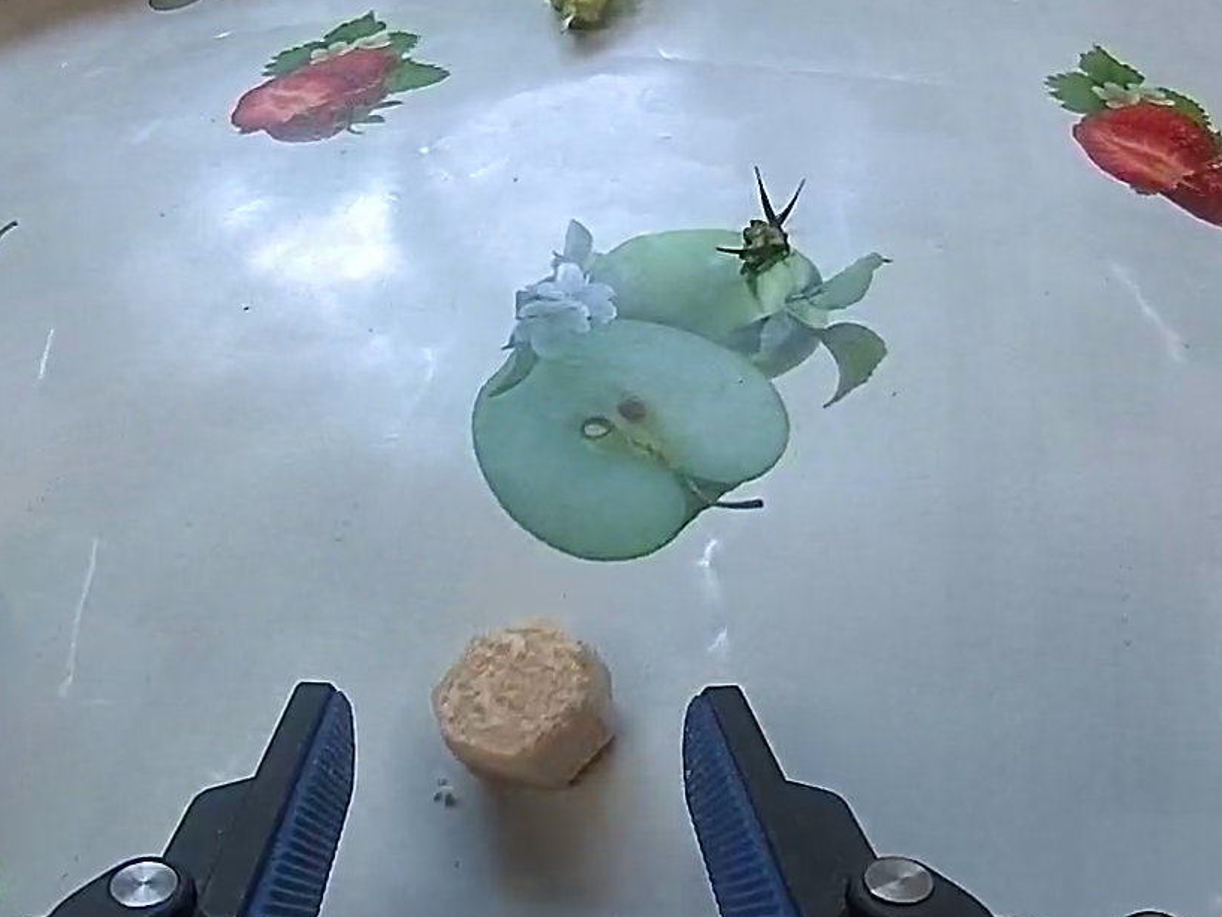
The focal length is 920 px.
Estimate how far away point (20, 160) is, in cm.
31.3
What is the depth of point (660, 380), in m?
0.18
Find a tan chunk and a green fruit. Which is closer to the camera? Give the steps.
Tan chunk: pixel (525, 699), depth ≈ 12.7 cm
Green fruit: pixel (608, 443), depth ≈ 17.5 cm
Depths: 12.7 < 17.5
Closer to the camera: tan chunk
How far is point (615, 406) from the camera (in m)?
0.18
